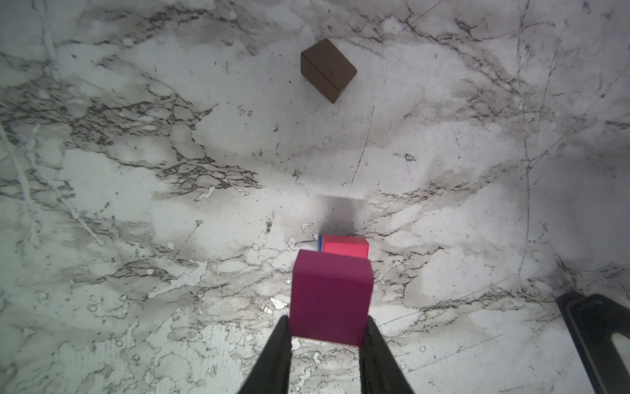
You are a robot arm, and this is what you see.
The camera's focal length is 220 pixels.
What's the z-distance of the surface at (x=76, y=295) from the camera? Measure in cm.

15.6 cm.

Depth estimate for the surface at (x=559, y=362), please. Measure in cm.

21.1 cm.

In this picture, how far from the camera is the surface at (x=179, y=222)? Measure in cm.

15.6 cm.

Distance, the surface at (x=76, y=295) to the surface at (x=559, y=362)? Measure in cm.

41.3 cm.

